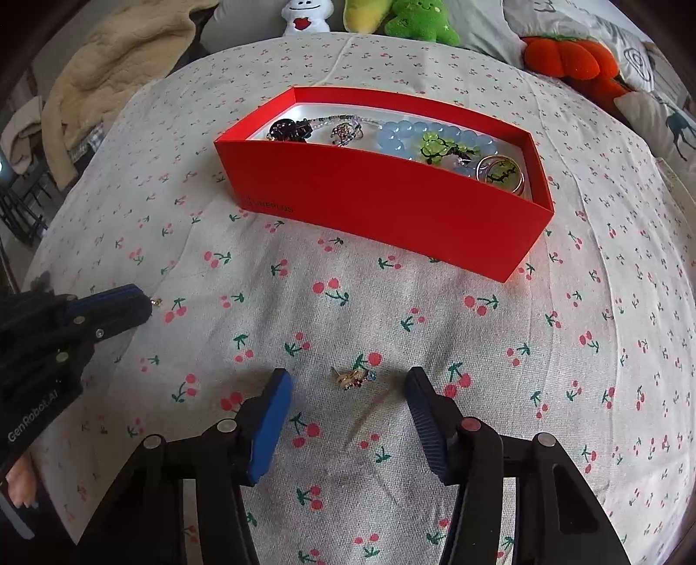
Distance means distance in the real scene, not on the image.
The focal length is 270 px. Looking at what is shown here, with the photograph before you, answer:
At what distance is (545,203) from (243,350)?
156 millimetres

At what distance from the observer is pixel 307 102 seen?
159 mm

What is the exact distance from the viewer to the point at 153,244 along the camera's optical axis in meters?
0.151

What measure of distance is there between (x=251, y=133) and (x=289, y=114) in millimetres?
38

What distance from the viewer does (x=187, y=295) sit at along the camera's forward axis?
0.439 feet

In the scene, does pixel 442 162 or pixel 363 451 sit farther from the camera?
pixel 442 162

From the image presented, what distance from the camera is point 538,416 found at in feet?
0.323

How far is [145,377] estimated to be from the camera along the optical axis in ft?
0.362

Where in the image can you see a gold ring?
(500, 171)

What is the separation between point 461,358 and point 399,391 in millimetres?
33

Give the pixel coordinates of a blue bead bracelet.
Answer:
[405, 134]

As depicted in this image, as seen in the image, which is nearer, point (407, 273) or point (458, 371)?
point (458, 371)

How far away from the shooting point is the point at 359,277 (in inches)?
5.34

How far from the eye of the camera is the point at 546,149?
19.2 centimetres

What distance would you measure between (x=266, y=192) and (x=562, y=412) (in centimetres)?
20.4

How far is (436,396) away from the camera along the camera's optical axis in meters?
0.089

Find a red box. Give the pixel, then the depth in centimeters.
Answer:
[391, 209], 12.1 centimeters

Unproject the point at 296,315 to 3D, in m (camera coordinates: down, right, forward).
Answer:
(0.005, -0.026, 0.128)

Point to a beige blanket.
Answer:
(112, 74)

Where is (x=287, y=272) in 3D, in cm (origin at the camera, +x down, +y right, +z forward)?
(-1.8, -3.2, 13.8)

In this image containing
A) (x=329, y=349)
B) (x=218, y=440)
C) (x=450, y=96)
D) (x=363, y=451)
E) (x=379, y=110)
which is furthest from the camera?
(x=450, y=96)
